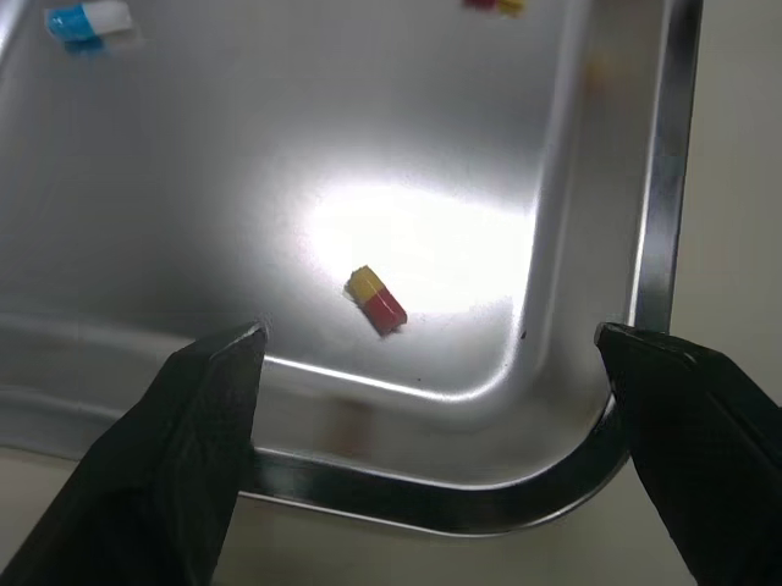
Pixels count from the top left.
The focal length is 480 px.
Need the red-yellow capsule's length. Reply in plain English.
Roughly 2.0 cm at its longest.
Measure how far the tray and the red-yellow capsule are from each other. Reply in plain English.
Around 7.0 cm, point to point.
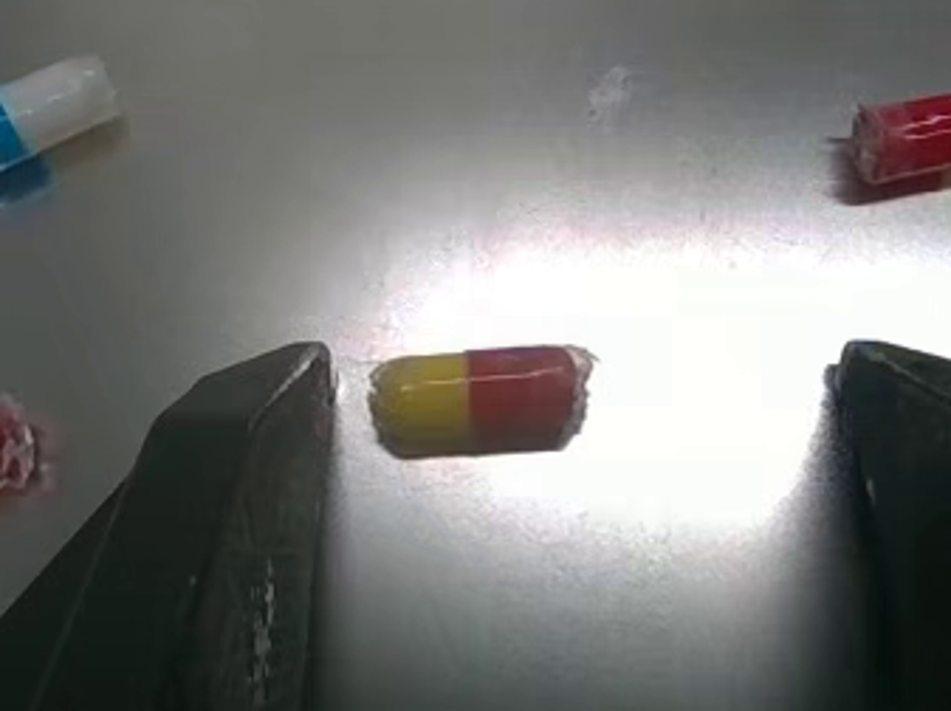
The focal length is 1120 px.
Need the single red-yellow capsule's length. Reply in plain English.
Roughly 2.0 cm at its longest.
